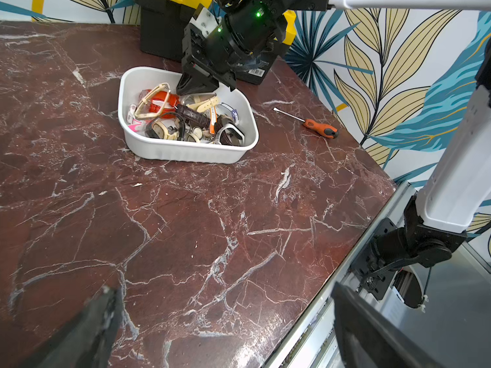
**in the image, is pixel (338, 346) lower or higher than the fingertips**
Lower.

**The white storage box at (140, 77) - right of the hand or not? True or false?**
False.

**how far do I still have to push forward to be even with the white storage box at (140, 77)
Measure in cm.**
36

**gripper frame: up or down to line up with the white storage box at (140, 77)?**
up

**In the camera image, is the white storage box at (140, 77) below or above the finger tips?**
Above.

